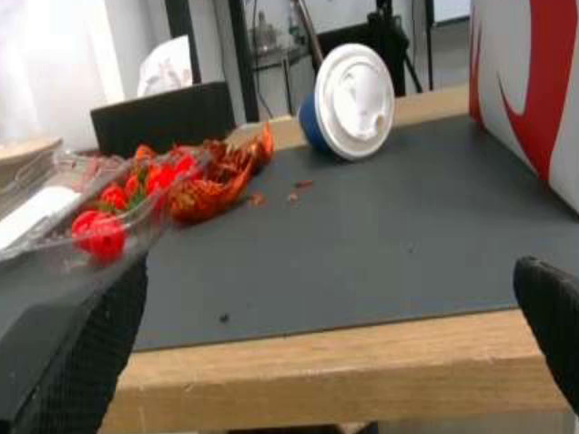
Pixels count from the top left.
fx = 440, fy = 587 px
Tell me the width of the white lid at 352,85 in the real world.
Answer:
0.084m
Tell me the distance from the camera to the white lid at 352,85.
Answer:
0.456m
